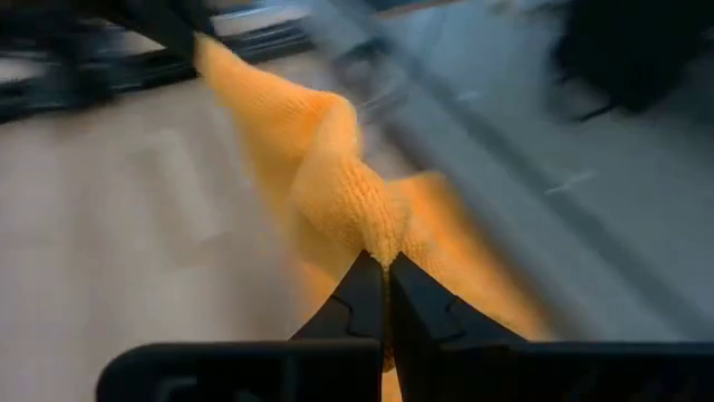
Q: What is the distance between the surface at column 451, row 239 and the surface at column 51, row 223, measured point to point? Use a full sentence.
A: As the crow flies, the surface at column 451, row 239 to the surface at column 51, row 223 is 18.3 in.
Q: Depth of the surface at column 126, row 172 from the viewer? Use a full sentence.
A: The surface at column 126, row 172 appears at a camera distance of 18.3 in.
Q: The surface at column 552, row 241 to the surface at column 151, row 124, how far? Use a full sentence.
A: The distance separating the surface at column 552, row 241 and the surface at column 151, row 124 is roughly 22.2 in.
Q: How far from the camera would you say the surface at column 164, row 232 is? Use a full sentence.
A: The estimated depth of the surface at column 164, row 232 from the camera is 16.3 in.
